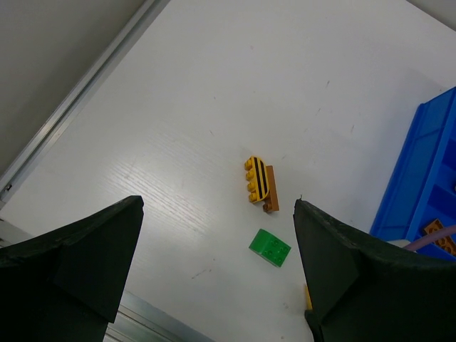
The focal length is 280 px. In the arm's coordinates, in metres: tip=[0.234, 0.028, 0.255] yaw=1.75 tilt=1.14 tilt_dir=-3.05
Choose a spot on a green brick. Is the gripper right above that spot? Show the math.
Green brick: at (265, 245)
Spot straight below the gripper: (190, 229)
Error right in the picture: about 0.101 m
Error up in the picture: about -0.020 m
Picture right, in the arm's axes = (cos(yaw), sin(yaw)) = (cos(1.75), sin(1.75)) = (-0.178, 0.984)
Picture up, in the arm's axes = (-sin(yaw), cos(yaw)) = (-0.984, -0.178)
Move = error right * picture right + error up * picture up = 0.101 * (-0.178, 0.984) + (-0.020) * (-0.984, -0.178) = (0.002, 0.103) m
Goal = tip + move = (0.234, 0.028) + (0.002, 0.103) = (0.236, 0.131) m
Length of the move = sqrt(0.002^2 + 0.103^2) = 0.103 m
Lined up (within 0.02 m)? 0.103 >= 0.02, so no
